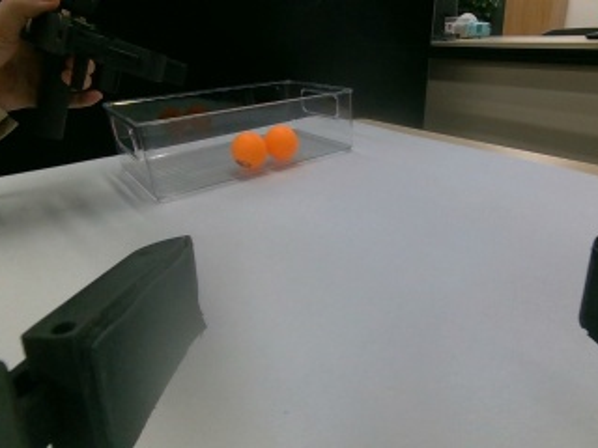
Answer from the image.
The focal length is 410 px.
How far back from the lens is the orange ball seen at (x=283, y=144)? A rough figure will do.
roughly 453 mm

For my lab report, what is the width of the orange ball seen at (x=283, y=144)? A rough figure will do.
roughly 37 mm

